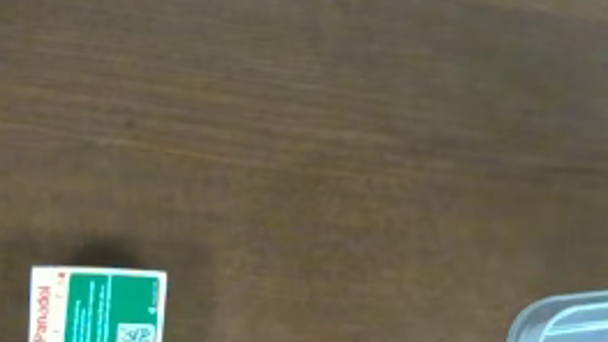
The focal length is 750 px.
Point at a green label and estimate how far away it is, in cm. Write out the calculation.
Position in the image: (112, 317)
Endpoints: (68, 316), (158, 316)
Size in pixels = 158 - 68 = 90 px
True size ≈ 3.3 cm
Depth = focal length · true size / size in pixels = 750 · 3.3 / 90 = 27.5 cm
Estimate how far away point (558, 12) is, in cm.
39.8
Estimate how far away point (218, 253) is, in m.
0.330
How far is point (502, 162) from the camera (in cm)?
36.5
